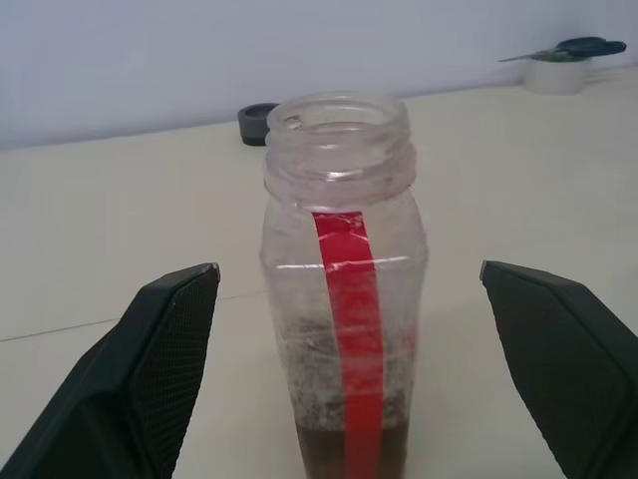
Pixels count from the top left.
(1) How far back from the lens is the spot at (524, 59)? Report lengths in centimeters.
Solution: 61.7 centimetres.
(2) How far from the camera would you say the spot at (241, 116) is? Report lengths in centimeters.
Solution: 48.3 centimetres.
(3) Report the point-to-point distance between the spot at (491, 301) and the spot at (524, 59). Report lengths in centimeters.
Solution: 66.5 centimetres.
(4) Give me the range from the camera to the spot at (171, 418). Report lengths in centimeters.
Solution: 6.9 centimetres.
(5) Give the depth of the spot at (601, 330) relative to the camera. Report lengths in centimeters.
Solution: 6.4 centimetres.
